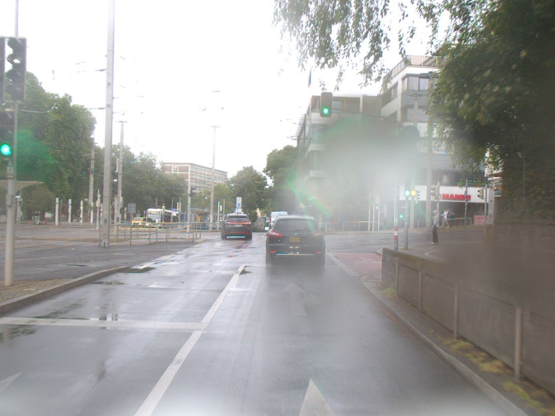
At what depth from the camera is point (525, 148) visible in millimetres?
12592

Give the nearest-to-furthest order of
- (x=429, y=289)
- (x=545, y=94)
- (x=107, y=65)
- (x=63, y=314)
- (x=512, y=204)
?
(x=63, y=314), (x=429, y=289), (x=545, y=94), (x=512, y=204), (x=107, y=65)

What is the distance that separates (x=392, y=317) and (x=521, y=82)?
420 centimetres

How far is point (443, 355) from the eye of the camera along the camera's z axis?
703 centimetres

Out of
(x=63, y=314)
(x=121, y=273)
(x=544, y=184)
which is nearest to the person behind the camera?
(x=63, y=314)

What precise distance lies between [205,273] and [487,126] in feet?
24.1

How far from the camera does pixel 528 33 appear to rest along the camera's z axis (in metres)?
10.3

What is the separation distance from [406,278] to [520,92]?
355 cm

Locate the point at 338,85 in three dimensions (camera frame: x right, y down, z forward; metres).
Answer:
(1.36, -2.63, 14.84)

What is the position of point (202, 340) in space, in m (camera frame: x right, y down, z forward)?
(-0.86, 1.45, 7.63)

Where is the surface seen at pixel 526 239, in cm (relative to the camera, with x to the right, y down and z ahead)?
(467, 56, 1231)

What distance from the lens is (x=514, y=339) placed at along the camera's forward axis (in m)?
6.16

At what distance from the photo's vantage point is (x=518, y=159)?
42.8 feet

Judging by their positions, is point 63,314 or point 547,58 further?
point 547,58

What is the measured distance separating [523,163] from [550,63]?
2.72 metres

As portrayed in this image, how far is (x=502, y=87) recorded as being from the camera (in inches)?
421

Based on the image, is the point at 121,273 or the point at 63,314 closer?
the point at 63,314

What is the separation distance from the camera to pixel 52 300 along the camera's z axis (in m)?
10.8

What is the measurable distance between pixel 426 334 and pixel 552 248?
403cm

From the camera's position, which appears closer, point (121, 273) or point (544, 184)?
point (544, 184)

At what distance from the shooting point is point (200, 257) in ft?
72.0

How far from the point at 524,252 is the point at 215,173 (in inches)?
2515

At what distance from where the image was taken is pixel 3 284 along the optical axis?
11952 mm
